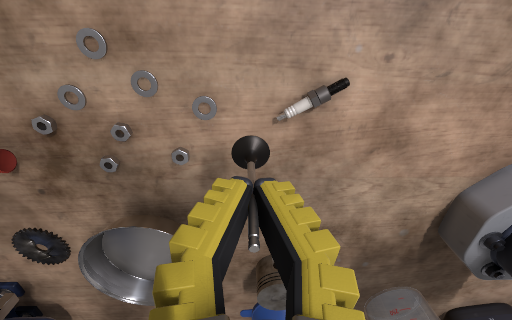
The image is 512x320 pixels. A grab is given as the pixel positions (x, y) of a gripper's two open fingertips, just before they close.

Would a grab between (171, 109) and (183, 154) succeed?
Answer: No

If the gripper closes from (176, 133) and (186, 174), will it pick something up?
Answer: Yes

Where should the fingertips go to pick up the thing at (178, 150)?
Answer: [[163, 146], [199, 162]]

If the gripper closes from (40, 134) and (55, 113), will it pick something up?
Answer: Yes

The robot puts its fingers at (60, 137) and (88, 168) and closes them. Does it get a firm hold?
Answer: No

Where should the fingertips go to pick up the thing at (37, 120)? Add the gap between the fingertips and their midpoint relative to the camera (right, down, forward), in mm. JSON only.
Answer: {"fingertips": [[29, 105], [63, 140]], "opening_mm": 40, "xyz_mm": [-207, -36, 236]}

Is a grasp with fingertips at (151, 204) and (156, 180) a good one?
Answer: No

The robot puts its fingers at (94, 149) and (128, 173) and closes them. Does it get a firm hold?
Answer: Yes

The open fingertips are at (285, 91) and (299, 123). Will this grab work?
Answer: Yes

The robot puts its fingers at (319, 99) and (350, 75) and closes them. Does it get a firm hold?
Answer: No

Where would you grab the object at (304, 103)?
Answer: [[303, 79], [316, 116]]

